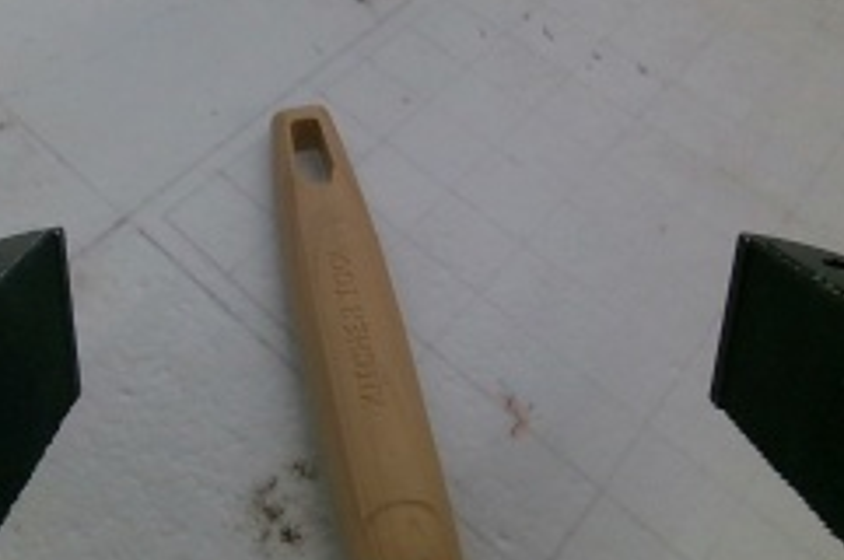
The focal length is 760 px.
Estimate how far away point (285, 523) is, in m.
0.153
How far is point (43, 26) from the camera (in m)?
0.225
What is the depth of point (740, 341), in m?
0.094
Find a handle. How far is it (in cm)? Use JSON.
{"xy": [383, 467], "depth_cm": 14.3}
